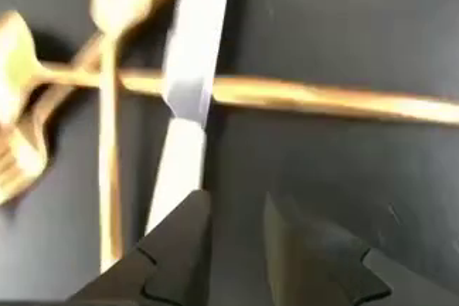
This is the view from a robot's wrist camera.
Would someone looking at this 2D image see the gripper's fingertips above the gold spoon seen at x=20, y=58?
No.
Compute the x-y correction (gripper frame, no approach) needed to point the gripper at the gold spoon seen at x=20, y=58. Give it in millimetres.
In the tool frame, pointing the fingers straight at the gold spoon seen at x=20, y=58 calls for a shift of 76 mm to the left and 21 mm up.
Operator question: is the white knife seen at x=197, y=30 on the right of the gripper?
No.
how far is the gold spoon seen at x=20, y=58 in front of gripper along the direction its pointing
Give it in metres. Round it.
Depth-wise, along the approach, the gold spoon seen at x=20, y=58 lies in front of the fingers by 0.07 m.
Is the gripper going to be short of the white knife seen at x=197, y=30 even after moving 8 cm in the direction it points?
No.
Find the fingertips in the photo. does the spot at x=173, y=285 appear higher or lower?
In the photo, the spot at x=173, y=285 appears lower than the fingertips.
